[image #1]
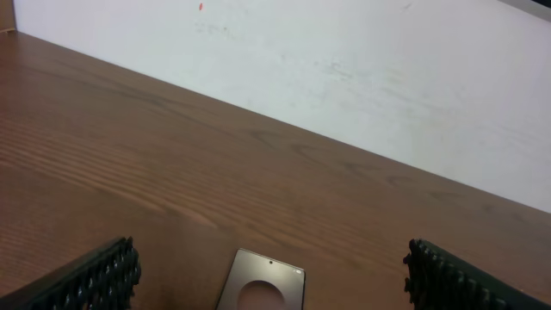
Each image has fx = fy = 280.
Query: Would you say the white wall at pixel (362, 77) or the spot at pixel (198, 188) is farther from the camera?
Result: the white wall at pixel (362, 77)
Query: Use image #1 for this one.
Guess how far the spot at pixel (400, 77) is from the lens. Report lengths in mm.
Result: about 567mm
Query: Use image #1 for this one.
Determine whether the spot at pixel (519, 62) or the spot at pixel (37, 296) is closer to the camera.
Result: the spot at pixel (37, 296)
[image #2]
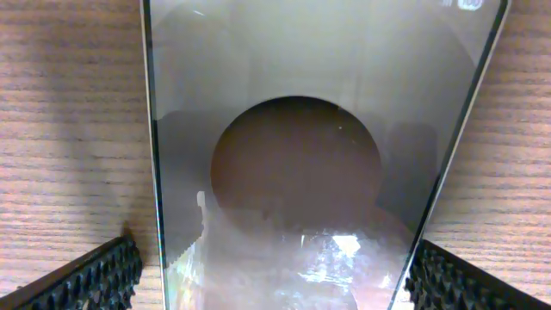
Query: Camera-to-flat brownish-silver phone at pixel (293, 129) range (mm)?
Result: about 76mm
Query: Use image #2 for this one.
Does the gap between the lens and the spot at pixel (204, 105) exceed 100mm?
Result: no
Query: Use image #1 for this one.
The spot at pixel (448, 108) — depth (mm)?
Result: about 593mm
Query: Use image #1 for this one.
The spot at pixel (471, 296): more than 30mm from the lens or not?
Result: yes
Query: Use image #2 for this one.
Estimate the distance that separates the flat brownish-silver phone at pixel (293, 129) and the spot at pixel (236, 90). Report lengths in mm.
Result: about 18mm
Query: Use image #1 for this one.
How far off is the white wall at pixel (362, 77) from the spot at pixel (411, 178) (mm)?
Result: about 235mm
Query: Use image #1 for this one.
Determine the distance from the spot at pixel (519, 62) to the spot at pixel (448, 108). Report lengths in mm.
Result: about 146mm
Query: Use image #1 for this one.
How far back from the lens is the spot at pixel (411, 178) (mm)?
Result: about 589mm
